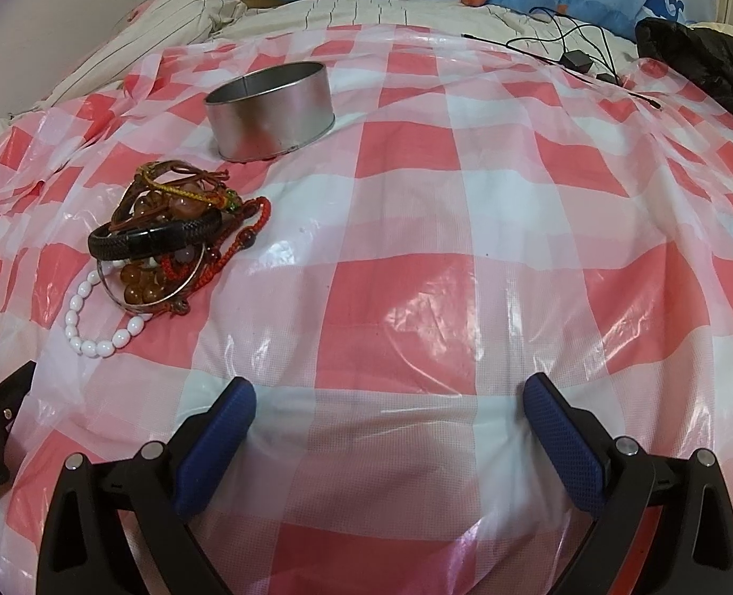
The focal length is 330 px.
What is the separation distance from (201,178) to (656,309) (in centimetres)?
22.6

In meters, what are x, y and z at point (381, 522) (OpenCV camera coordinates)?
(0.003, 0.063, 0.076)

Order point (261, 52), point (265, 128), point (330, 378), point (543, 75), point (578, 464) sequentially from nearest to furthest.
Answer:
point (578, 464) → point (330, 378) → point (265, 128) → point (543, 75) → point (261, 52)

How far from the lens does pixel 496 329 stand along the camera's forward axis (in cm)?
11.0

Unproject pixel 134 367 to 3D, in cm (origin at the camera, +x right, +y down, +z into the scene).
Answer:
(-9.9, 3.0, 11.1)

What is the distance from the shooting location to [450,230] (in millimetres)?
136

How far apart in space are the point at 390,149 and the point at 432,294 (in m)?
0.102

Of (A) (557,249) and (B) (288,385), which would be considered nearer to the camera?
(B) (288,385)

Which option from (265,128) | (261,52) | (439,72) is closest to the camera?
(265,128)

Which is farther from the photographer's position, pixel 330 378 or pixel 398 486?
pixel 330 378

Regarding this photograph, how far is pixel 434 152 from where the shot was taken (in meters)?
0.168

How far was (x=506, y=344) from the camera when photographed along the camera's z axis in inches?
4.17

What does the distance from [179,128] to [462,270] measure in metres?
0.277

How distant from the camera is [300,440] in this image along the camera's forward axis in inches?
3.69

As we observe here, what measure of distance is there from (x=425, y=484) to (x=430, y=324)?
0.055 m

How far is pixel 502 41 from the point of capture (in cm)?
43.8

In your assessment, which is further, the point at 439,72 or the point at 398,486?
the point at 439,72

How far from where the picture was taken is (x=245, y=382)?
100 mm

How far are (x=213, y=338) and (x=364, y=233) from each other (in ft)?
0.256

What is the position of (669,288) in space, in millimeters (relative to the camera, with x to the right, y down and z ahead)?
(132, -3, 98)

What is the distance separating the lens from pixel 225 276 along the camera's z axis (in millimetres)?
138

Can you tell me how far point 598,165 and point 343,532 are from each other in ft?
0.773

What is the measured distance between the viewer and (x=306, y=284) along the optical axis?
0.130 metres
